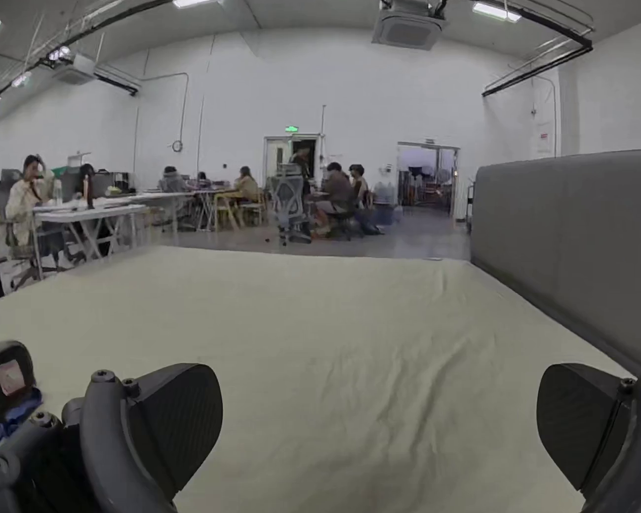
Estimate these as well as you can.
(1) Tell me the distance from the viewpoint to pixel (432, 250).
A) 8.8 meters
B) 4.0 meters
Solution: B
(2) Range to pixel (495, 295)?
A) 1.3 meters
B) 0.9 meters
Solution: B
(3) Say the depth of pixel (436, 11).
A) 2.6 meters
B) 4.5 meters
C) 7.7 meters
Solution: A
(4) With pixel (552, 281) as zero, what's the depth of pixel (539, 42)?
A) 3.5 meters
B) 2.0 meters
Solution: A
(5) Which is the closer of the two, pixel (231, 177) or pixel (412, 257)?
A) pixel (231, 177)
B) pixel (412, 257)
Solution: B
(6) Any idea how far pixel (495, 295) is from pixel (432, 250)?
A) 5.3 meters
B) 3.3 meters
Solution: B
(7) What's the straight distance from pixel (552, 281) over to pixel (436, 11)?
A) 4.1 meters
B) 2.6 meters
C) 1.6 meters
Solution: A
